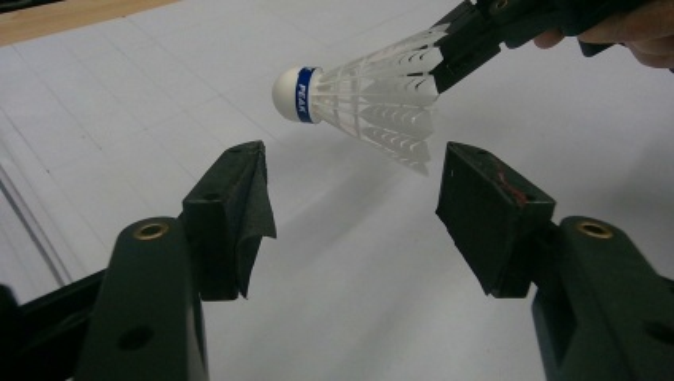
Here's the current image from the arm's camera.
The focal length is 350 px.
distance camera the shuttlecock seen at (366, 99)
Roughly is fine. ~14 cm.
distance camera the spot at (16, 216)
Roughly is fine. ~18 cm.
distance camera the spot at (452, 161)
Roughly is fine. ~10 cm.
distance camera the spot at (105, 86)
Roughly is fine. ~26 cm.
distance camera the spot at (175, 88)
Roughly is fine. ~26 cm.
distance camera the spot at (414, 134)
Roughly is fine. ~14 cm.
